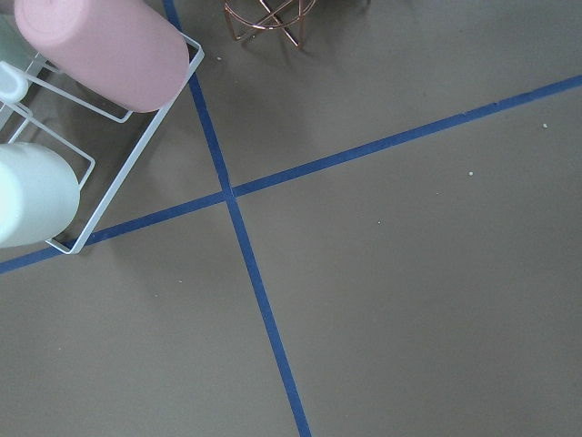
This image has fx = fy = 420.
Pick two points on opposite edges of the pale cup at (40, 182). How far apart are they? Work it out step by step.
Real size: about 7.0 cm
Endpoints: (40, 145), (40, 241)
Apparent size = 241 - 145 = 96 px
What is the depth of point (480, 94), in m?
0.398
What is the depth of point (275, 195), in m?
0.395
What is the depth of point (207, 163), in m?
0.398
